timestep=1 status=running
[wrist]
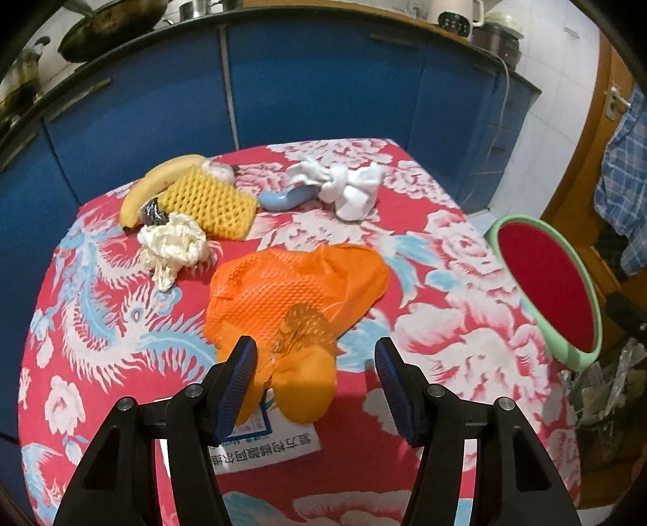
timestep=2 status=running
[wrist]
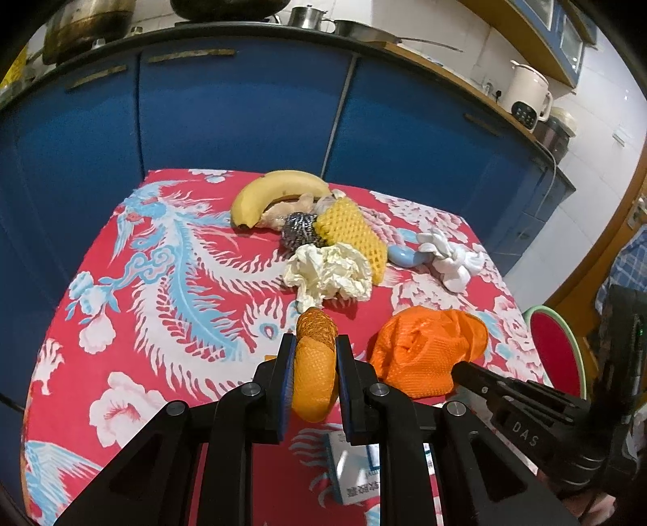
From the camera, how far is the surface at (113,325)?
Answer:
0.152 m
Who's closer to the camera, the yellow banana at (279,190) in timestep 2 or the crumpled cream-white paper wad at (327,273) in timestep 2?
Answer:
the crumpled cream-white paper wad
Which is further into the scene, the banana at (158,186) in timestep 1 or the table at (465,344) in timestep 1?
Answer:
the banana
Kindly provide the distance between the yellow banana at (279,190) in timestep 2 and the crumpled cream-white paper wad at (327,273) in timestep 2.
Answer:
0.151 m
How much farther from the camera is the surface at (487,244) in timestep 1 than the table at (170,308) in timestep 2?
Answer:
0.041 m
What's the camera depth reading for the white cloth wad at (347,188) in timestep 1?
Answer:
0.211 m
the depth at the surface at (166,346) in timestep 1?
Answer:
0.155 m
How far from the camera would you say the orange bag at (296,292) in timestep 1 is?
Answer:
0.145 m
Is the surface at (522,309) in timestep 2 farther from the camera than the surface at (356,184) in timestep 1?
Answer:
yes
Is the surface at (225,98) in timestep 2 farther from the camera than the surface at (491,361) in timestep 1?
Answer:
yes
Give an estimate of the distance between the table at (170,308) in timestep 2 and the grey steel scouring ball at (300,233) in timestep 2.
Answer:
0.130 m
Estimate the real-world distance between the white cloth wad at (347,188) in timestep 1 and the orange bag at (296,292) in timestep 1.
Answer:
0.116 m
